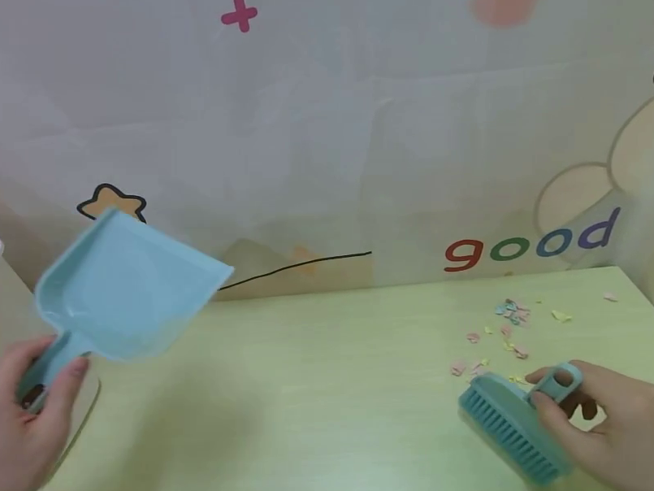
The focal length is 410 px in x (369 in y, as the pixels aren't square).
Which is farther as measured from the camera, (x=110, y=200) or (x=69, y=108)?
(x=110, y=200)

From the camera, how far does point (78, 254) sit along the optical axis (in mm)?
374

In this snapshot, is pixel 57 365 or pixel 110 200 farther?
pixel 110 200

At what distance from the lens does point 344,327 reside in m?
0.630

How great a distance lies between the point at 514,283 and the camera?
67.8 cm

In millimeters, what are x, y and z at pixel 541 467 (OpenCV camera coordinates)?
(216, 248, 420)

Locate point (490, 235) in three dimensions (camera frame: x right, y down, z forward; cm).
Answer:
(23.9, -1.6, 62.4)

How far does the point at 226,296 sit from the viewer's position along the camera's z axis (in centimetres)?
65.5

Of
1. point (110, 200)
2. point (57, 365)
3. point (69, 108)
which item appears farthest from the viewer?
point (110, 200)

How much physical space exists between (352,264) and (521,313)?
10.38 inches

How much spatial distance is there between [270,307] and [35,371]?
370 millimetres

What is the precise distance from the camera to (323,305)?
2.156ft

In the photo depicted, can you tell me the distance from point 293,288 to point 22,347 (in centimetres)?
39.7

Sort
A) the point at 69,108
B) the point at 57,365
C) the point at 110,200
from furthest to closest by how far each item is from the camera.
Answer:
the point at 110,200 > the point at 69,108 > the point at 57,365

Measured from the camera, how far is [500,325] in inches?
24.25

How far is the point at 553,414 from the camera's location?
350 millimetres

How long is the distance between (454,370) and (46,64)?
2.081 feet

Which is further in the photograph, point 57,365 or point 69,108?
point 69,108

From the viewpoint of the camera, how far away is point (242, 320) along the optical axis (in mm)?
639

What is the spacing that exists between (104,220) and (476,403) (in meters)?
0.449

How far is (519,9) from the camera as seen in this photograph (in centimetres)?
44.7

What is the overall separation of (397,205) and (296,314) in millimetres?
242

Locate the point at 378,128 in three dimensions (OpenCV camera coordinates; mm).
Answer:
(60, -155, 506)
